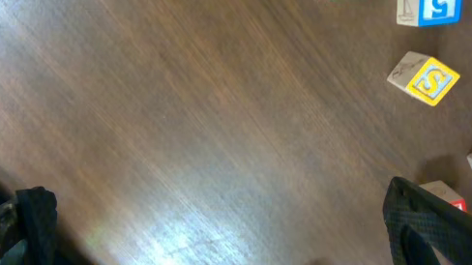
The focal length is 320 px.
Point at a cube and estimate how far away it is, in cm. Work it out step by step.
Location: (426, 79)
Edges: (411, 95), (435, 59)
Size in pixels = sqrt((435 - 411)**2 + (95 - 59)**2) = 43 px
Actual size ~ 3.2 cm
Distance = focal length * actual size / size in pixels = 320 * 3.2 / 43 = 23.8 cm
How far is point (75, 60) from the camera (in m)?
0.285
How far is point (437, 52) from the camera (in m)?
0.268
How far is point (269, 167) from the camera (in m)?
0.305
